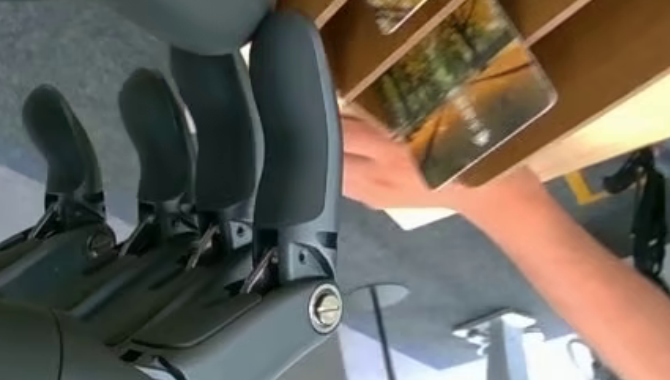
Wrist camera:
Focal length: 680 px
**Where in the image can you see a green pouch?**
Not in view

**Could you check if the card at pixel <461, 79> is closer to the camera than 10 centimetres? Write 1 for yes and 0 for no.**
0

